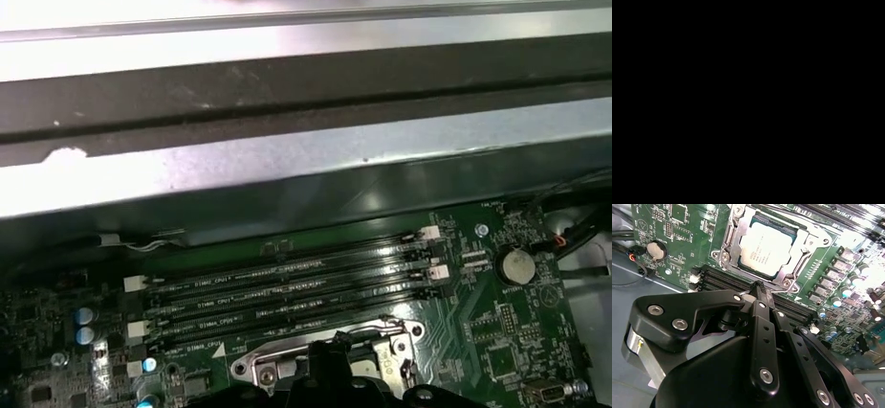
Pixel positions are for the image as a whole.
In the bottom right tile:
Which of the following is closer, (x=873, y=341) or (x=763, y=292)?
(x=763, y=292)

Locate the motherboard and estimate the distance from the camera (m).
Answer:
(816, 258), 0.163 m

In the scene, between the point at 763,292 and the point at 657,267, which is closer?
the point at 763,292

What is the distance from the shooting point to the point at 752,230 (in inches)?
6.02

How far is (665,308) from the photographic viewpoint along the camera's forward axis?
7.7 cm

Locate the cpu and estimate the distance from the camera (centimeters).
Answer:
[770, 248], 15.9 centimeters

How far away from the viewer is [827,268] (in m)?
0.166

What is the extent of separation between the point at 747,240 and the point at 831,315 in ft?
0.421

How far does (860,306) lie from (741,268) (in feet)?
0.444

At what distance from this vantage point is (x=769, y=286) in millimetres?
191

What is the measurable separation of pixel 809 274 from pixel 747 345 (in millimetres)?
120

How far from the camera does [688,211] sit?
0.533 ft

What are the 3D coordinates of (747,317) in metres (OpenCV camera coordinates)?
(0.000, 0.009, 0.116)

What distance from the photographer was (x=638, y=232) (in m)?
0.188

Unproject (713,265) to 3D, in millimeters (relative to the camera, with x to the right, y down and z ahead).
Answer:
(-39, -45, 191)

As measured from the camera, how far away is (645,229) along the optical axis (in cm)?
18.4

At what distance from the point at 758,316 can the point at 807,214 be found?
0.100 metres

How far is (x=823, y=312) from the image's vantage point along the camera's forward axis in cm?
18.8
